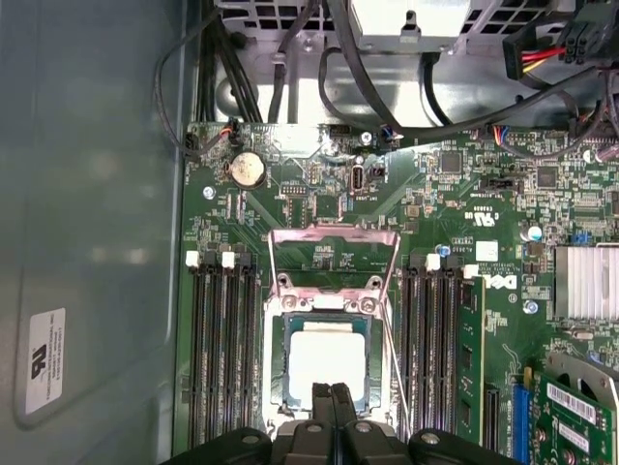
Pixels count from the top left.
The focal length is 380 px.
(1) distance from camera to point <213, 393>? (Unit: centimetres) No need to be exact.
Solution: 23 cm
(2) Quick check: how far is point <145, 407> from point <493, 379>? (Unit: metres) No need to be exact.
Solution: 0.20 m
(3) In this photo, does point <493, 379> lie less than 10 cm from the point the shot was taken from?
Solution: no
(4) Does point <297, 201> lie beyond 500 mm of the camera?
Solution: no
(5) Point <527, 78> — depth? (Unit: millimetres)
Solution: 213 mm
